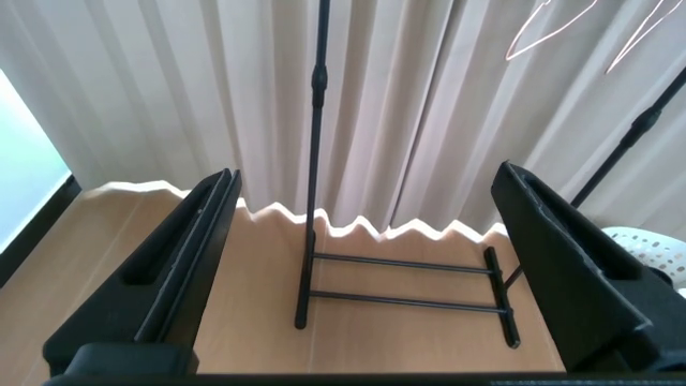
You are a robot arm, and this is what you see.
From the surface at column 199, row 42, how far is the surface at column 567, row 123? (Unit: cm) 119.7 centimetres
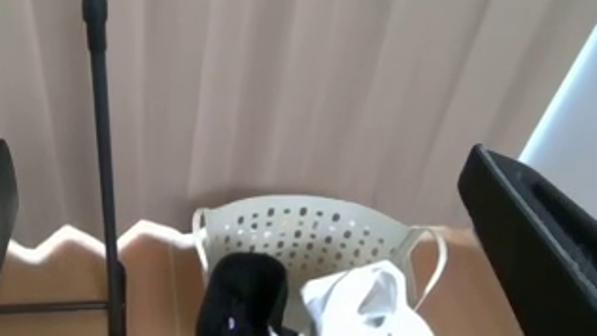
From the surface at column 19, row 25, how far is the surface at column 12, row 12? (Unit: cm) 3.0 centimetres
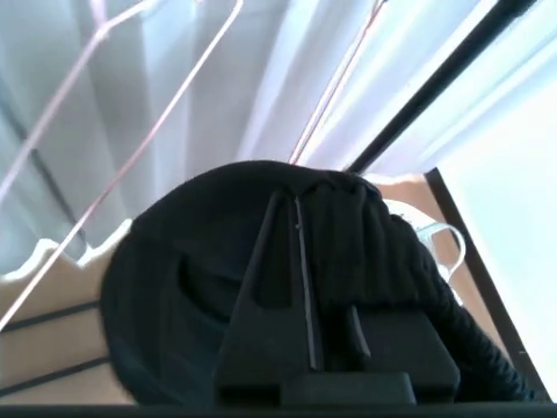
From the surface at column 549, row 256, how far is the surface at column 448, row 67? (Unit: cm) 126.8 centimetres
